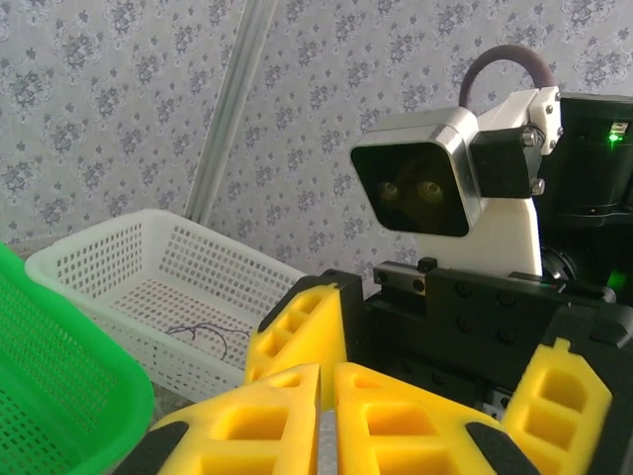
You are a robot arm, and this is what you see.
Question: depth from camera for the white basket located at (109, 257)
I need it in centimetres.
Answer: Somewhere near 53.5 cm.

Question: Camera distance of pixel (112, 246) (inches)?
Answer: Depth: 21.2 in.

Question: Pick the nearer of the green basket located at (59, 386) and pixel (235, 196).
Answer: The green basket located at (59, 386).

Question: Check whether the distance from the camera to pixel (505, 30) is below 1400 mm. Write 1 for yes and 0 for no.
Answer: 1

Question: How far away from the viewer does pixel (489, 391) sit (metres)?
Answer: Somewhere near 0.158 m.

